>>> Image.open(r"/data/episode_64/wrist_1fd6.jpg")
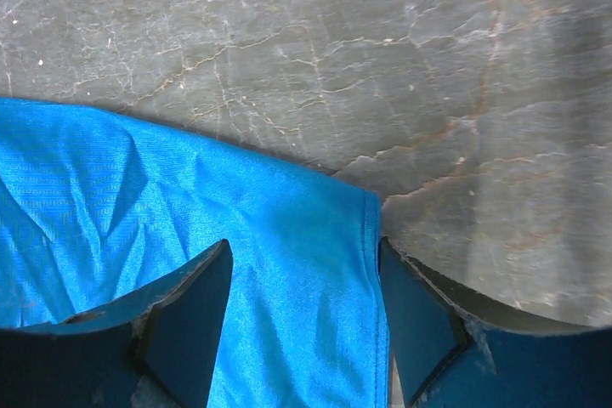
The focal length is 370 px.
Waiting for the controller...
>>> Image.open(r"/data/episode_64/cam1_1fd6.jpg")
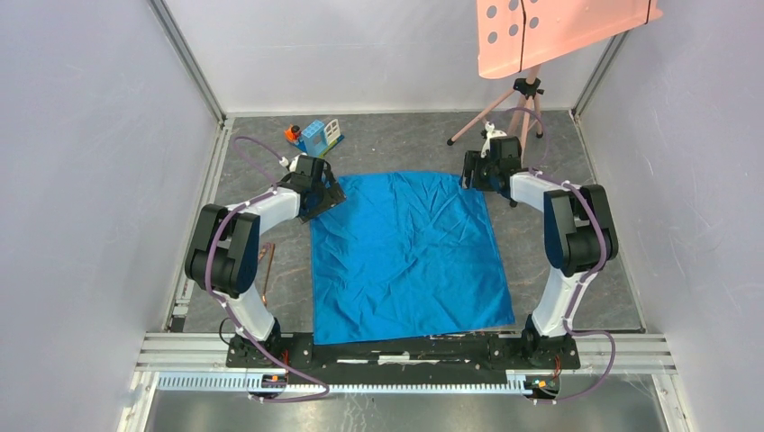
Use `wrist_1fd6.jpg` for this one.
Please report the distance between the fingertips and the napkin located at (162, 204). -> About 8.5 centimetres.
